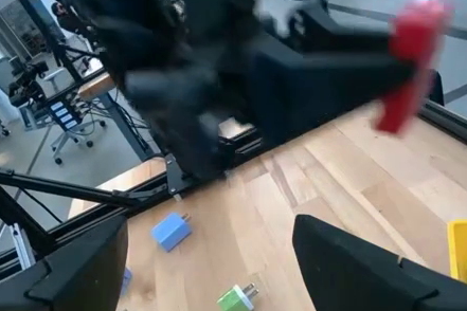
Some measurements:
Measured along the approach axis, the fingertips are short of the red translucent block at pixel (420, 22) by 0.07 m.
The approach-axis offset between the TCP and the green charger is 0.23 m.
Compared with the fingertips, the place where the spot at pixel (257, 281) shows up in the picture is lower.
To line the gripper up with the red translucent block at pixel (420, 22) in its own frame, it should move 0.09 m to the right and 0.06 m up.
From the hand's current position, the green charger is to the right.
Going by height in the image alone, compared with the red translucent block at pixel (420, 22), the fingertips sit lower.
